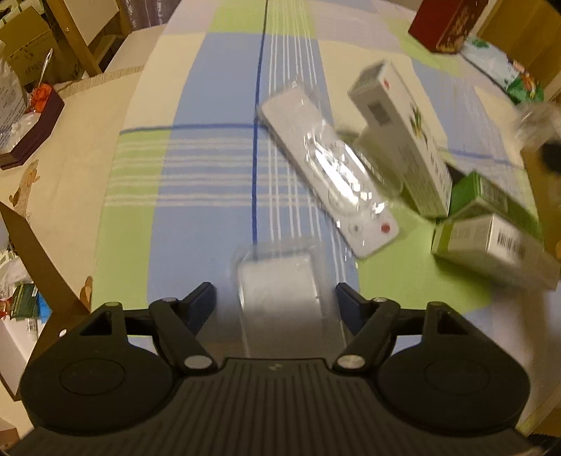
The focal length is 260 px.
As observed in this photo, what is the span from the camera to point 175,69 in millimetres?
231

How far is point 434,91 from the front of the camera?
10.66 inches

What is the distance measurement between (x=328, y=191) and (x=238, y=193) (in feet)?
0.213

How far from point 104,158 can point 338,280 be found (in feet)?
1.768

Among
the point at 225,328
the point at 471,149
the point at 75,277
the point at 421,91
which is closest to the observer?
the point at 225,328

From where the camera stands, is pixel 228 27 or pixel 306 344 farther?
pixel 228 27

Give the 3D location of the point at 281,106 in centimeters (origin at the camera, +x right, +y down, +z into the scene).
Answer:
(0.5, -9.4, 19.4)

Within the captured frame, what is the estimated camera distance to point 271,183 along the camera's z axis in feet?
0.641

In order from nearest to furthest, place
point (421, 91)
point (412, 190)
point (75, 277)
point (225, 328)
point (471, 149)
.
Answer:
1. point (225, 328)
2. point (412, 190)
3. point (471, 149)
4. point (421, 91)
5. point (75, 277)

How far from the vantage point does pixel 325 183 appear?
0.185m

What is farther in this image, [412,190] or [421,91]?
[421,91]

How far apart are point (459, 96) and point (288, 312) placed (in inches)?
14.81

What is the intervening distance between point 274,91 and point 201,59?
96 mm

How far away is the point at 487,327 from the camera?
0.547 feet

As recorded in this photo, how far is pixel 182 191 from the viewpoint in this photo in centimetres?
18.5

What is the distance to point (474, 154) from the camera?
0.240m

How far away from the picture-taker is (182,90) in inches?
8.69

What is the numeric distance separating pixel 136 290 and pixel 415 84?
0.376 metres

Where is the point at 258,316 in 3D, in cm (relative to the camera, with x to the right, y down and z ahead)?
(-1.1, 5.8, 16.0)

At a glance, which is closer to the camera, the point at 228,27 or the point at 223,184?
the point at 223,184

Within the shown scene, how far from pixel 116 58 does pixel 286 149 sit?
94.1cm

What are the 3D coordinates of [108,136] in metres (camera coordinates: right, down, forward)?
(-0.381, -0.201, 0.486)

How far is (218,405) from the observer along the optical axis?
0.150 feet
